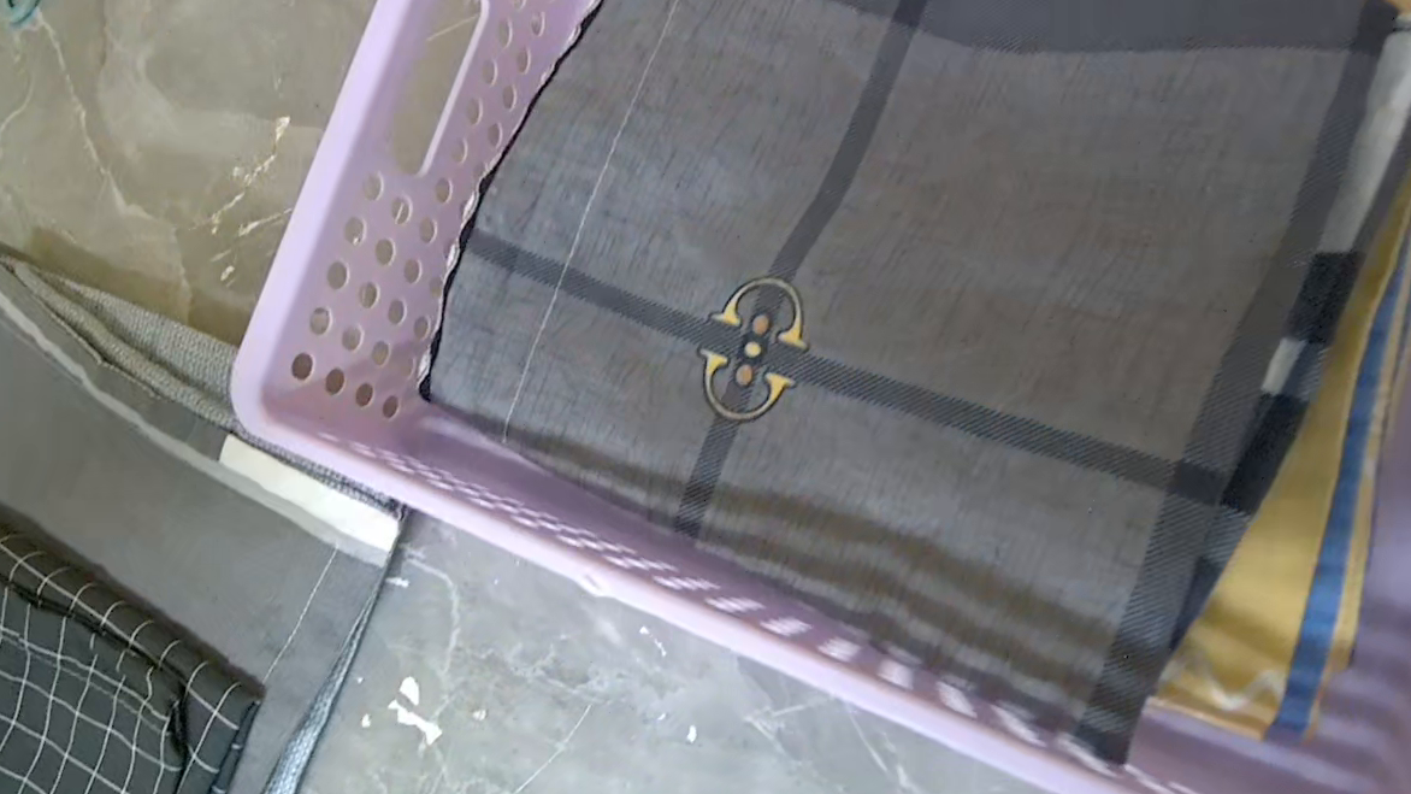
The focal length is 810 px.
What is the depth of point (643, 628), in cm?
28.2
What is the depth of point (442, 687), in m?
0.300
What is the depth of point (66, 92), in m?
0.434
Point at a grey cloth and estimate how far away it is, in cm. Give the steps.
Position in the image: (895, 231)
Edges: (556, 69), (1263, 386)
Apparent span = √((1263 − 556)² + (386 − 69)²) = 775 px
Physical span ≈ 21.8 cm
Distance from the camera = focal length × physical span / apparent span = 810 × 21.8 / 775 = 22.8 cm
